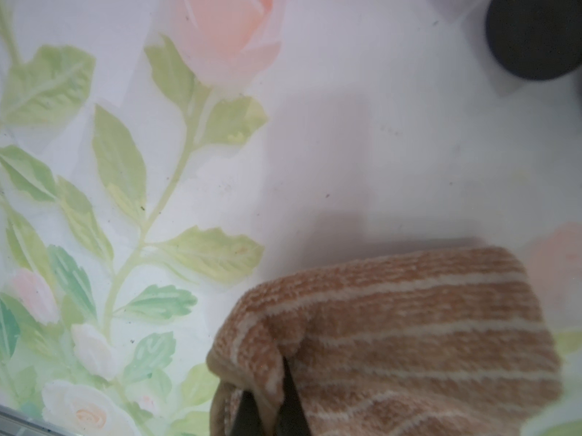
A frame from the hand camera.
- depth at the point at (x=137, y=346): 5.6 inches.
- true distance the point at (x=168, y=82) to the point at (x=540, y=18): 4.8 inches.
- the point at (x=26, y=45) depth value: 3.8 inches.
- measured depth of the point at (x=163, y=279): 4.9 inches.
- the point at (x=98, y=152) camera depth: 4.2 inches.
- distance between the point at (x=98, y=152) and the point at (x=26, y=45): 1.9 inches.
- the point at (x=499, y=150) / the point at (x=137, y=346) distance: 7.9 inches.
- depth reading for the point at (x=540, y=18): 3.1 inches.
